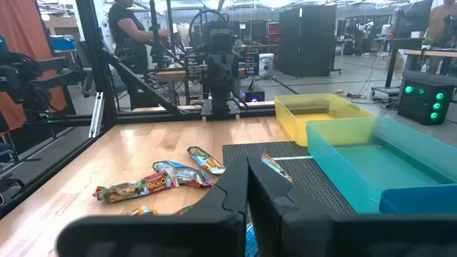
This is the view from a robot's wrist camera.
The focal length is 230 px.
A stop to keep the white strip located at (x=308, y=156) from being shoved away by the gripper should go on which side of the white strip located at (x=308, y=156), left or right, in the camera's view?
right

Starting from the centre of the picture, which direction leads toward the blue bin located at (x=423, y=200), left or right?
right

If the camera had to face the white strip located at (x=308, y=156) squarely, which way would it rotate, right or left?
right

